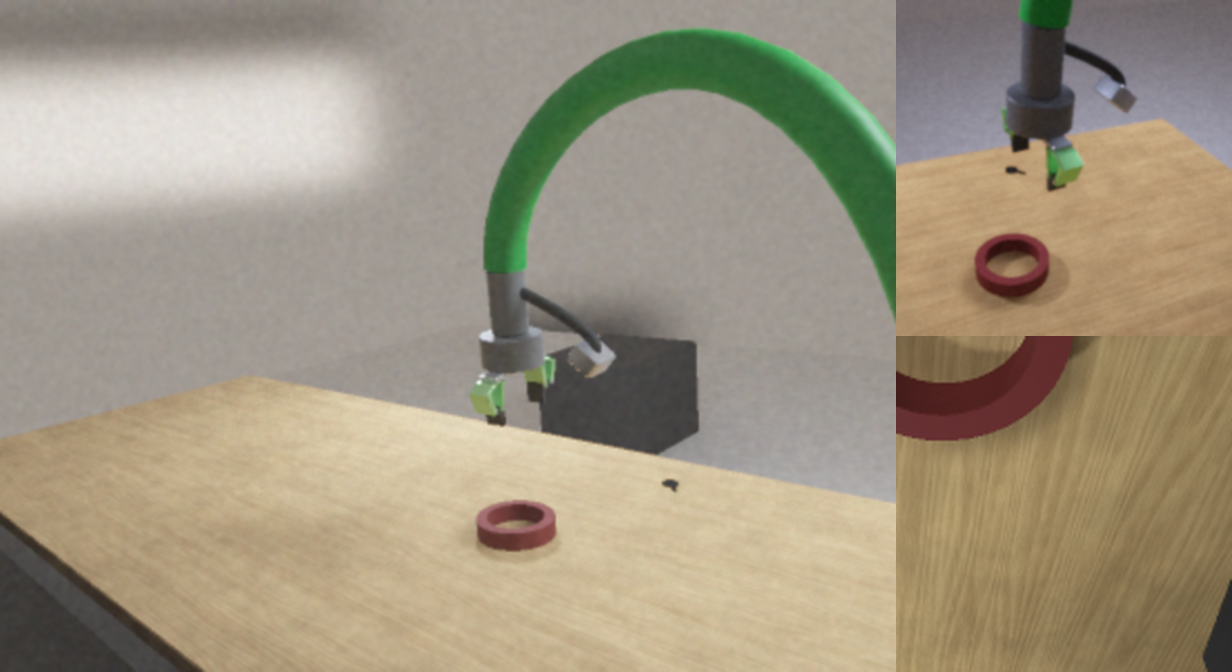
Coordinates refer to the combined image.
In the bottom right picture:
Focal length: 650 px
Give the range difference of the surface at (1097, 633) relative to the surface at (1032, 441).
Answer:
11.6 cm
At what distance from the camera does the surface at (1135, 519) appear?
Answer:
35.1 cm
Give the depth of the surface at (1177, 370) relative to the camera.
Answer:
28.6 cm
